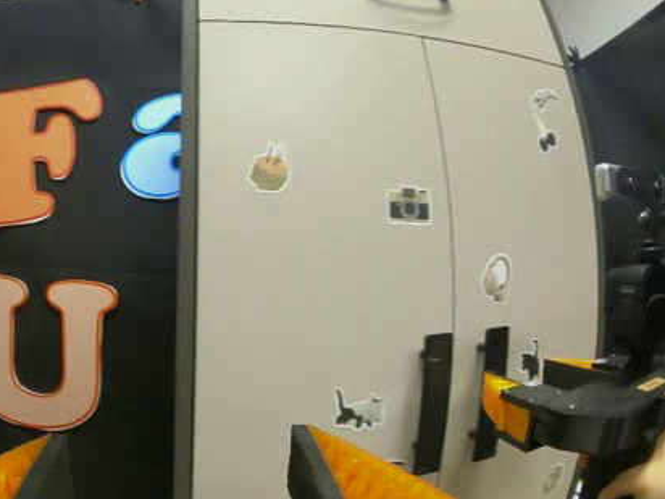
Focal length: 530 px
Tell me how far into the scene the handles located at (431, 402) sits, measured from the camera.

around 49.0 cm

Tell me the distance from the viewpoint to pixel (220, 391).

around 43.4 cm

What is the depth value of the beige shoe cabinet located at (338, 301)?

around 46.6 cm

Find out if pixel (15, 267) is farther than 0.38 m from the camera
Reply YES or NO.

YES

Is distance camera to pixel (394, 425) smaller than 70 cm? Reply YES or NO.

YES

